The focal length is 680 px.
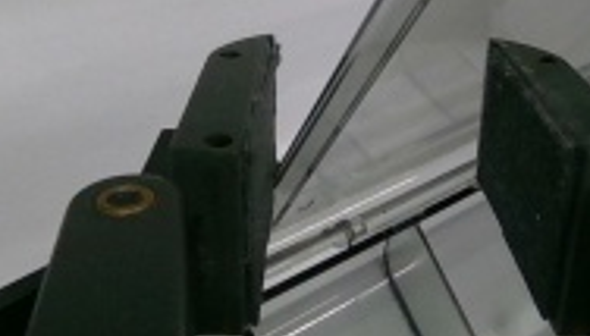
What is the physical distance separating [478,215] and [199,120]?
15.6 centimetres

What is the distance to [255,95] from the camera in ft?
0.305

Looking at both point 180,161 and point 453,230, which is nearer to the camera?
point 180,161

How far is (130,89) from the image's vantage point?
19.2 centimetres

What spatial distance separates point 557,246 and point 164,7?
0.153 metres

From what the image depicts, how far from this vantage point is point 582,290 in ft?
0.267

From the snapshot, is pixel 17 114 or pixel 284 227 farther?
pixel 17 114

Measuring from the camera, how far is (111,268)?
0.066 meters

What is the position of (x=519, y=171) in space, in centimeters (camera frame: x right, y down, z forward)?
(3.1, 0.0, 9.2)

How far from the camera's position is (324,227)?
15.2 centimetres

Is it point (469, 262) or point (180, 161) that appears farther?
point (469, 262)

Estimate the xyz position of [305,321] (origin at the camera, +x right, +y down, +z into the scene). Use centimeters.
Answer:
(0.3, 4.1, 19.1)

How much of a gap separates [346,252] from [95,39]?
9.6 cm

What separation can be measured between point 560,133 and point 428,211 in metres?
0.088

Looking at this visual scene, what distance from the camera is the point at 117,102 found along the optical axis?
19.0cm

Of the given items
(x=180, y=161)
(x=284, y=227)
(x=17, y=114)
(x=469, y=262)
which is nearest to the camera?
(x=180, y=161)

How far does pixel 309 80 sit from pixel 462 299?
83 millimetres

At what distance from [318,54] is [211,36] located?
0.035 metres

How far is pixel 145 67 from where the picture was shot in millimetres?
196

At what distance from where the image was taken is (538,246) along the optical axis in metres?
0.087

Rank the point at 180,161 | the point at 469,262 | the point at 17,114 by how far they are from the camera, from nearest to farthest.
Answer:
the point at 180,161 < the point at 17,114 < the point at 469,262

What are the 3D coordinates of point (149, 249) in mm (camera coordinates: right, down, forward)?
(-14, 8, 68)

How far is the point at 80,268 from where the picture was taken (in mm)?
66
